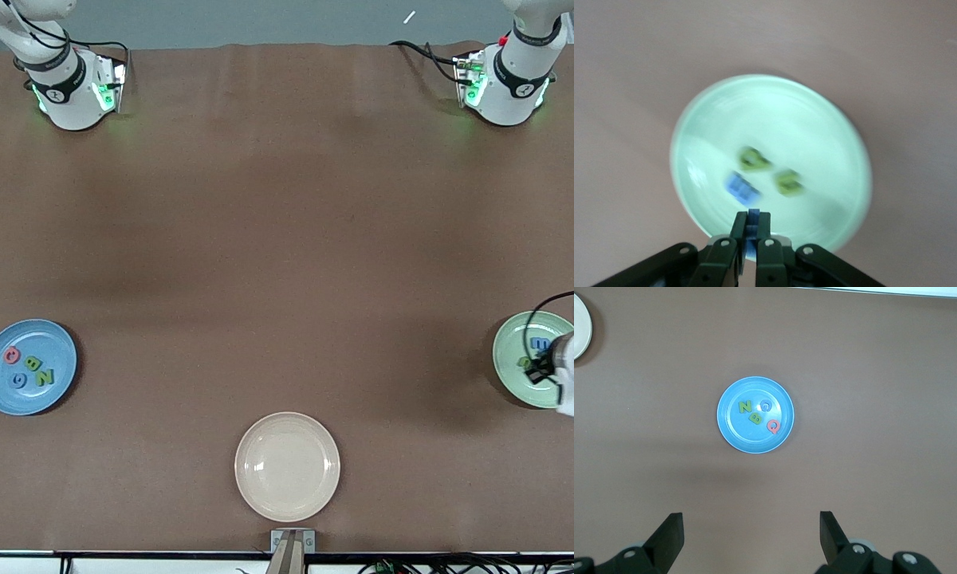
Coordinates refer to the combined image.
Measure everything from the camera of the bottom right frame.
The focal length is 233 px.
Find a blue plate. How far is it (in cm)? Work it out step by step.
Position in the image: (748, 439)
Endpoints: (716, 415), (794, 415)
Apparent span = 794 - 716 = 78 px
Physical span ≈ 20.1 cm
Distance = focal length * physical span / apparent span = 233 * 20.1 / 78 = 60.0 cm
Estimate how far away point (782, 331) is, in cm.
60.9
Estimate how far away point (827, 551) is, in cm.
13.1
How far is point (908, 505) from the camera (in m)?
0.631
